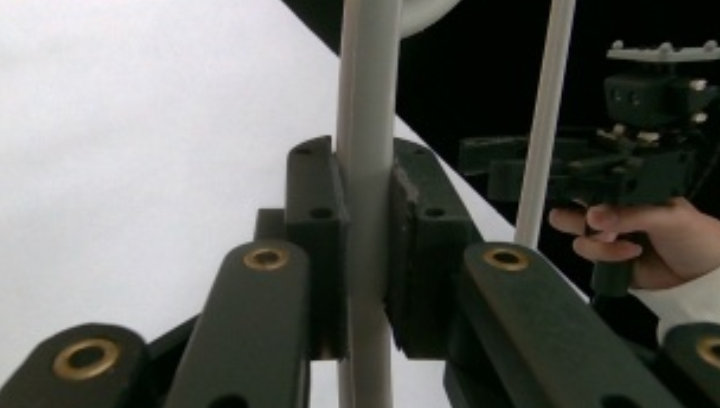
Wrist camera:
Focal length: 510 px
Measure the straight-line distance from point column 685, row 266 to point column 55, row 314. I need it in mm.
about 385 millimeters
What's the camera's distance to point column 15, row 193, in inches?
about 10.7 inches
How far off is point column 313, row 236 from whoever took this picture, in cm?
about 8.5 centimeters
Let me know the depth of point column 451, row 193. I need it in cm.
about 9.6 centimeters
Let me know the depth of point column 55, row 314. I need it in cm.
about 24.2 centimeters
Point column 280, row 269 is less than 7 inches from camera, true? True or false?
true
